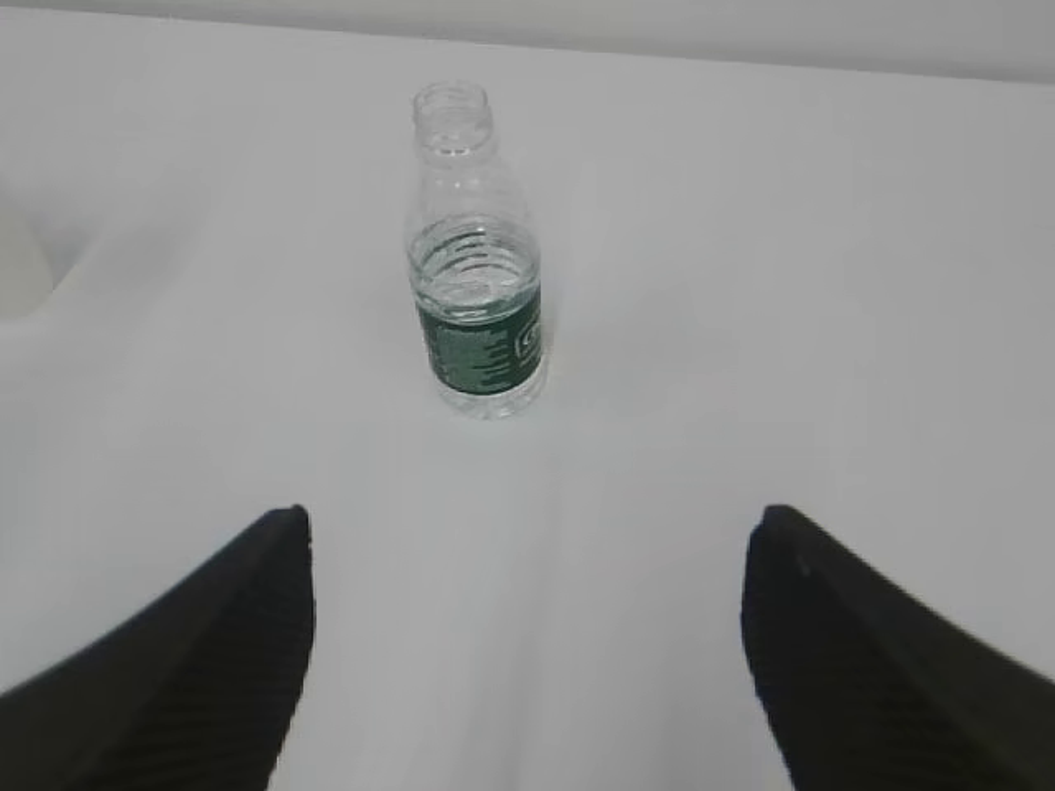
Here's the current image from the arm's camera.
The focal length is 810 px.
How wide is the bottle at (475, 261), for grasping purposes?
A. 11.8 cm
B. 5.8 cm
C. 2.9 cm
B
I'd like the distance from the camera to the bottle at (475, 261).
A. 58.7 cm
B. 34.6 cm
B
